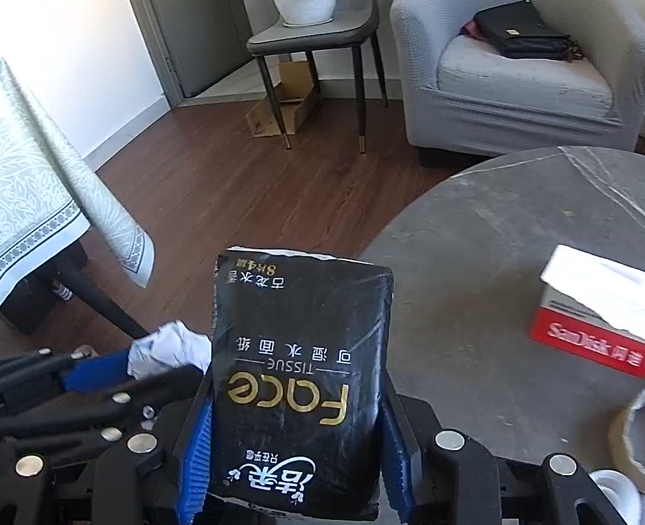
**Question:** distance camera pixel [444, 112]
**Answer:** Around 95.4cm.

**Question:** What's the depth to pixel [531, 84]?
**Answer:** Around 79.2cm.

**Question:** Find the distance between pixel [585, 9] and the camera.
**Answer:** Around 77.0cm.

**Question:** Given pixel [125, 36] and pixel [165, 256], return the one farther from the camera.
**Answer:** Pixel [125, 36].

